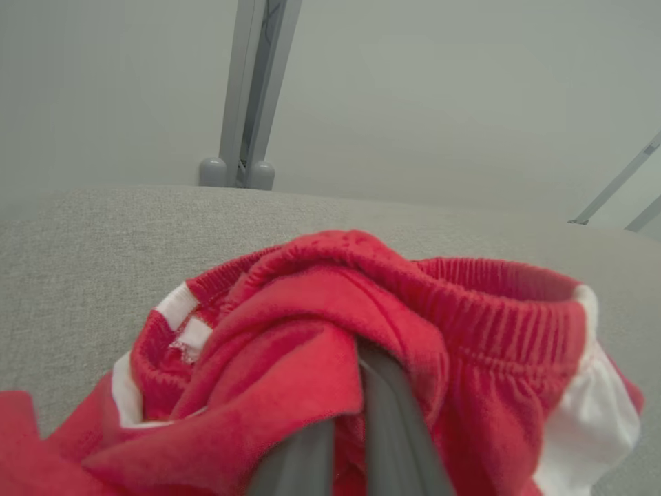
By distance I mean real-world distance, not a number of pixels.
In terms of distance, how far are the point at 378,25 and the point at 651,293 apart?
46.5cm

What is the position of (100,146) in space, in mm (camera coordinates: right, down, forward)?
(-310, -136, 475)

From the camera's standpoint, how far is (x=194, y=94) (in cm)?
46.8

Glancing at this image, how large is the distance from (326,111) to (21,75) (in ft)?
1.214

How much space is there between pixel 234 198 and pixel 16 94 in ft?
1.112

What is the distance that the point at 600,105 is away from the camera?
660 millimetres

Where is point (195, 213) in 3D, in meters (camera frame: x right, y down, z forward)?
(-0.097, -0.025, 0.252)

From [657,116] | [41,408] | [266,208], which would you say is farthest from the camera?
[657,116]

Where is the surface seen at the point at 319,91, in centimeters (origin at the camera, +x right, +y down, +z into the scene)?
(-1.5, -22.7, 51.2)

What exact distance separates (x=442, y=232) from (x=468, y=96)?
36.5 cm

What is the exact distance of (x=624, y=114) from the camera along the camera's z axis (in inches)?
27.22

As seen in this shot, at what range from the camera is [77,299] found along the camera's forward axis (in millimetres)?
176

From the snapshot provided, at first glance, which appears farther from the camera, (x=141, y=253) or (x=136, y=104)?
(x=136, y=104)

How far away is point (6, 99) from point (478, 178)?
2.476 feet

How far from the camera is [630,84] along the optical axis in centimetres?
64.0

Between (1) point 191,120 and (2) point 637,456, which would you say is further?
(1) point 191,120

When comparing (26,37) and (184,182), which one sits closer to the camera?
(26,37)

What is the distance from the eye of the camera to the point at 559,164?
2.461 feet

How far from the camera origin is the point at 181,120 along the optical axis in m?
0.486

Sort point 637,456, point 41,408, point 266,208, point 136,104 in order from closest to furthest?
point 41,408 → point 637,456 → point 266,208 → point 136,104

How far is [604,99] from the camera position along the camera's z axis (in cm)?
65.1

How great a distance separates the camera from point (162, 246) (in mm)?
214

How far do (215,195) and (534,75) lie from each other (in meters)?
0.583
